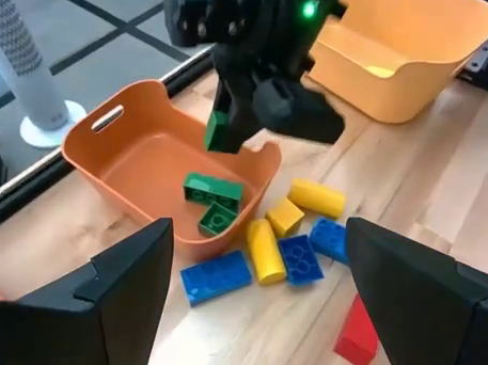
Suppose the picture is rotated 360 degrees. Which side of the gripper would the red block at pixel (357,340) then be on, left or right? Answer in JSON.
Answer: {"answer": "right"}
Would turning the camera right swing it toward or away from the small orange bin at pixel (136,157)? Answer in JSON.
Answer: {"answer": "away from"}
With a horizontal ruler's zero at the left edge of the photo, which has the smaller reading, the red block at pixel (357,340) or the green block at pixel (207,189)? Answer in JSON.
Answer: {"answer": "the green block"}
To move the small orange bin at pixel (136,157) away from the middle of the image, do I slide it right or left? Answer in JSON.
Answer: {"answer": "left"}
